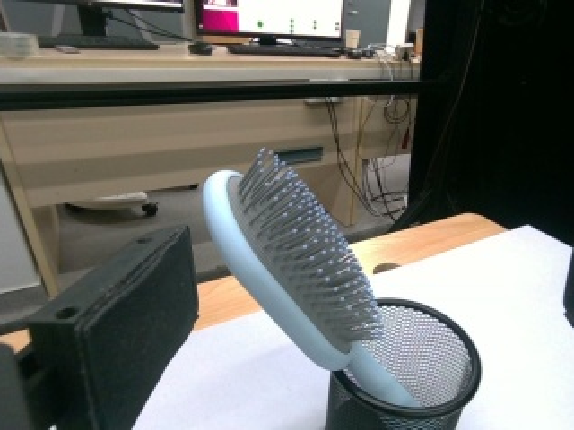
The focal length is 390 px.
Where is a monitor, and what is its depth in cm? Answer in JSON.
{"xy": [268, 20], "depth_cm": 158.1}
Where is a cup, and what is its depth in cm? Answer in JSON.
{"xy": [424, 350], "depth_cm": 26.3}
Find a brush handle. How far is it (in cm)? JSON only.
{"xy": [377, 382], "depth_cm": 21.4}
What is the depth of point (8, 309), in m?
1.169
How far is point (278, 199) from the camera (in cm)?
16.3
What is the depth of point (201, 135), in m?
1.327
